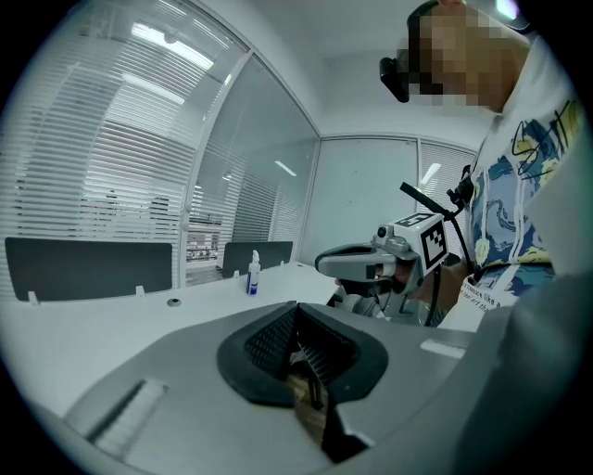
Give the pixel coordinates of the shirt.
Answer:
[505, 278]

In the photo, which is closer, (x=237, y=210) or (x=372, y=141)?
(x=237, y=210)

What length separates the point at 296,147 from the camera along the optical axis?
1204 mm

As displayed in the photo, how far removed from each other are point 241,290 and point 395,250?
793mm

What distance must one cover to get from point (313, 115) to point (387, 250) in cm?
184.0

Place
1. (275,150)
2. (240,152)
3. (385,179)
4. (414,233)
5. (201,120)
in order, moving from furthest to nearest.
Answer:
(385,179) → (275,150) → (240,152) → (201,120) → (414,233)

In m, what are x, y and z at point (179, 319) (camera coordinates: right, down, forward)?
(-0.456, 0.328, 0.400)

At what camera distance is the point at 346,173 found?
1376 mm

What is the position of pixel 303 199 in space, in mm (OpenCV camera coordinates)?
(74, -385, 1488)

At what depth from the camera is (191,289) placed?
60.9 centimetres

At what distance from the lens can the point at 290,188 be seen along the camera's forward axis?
4.143ft

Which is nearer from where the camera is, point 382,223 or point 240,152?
point 240,152

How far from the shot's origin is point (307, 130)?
4.253 ft

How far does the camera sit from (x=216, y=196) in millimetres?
704

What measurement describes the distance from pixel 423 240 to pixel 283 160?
1.191 m

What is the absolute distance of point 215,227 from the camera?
0.735 meters

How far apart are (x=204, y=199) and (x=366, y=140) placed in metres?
1.634

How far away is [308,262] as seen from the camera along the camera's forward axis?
60.99 inches
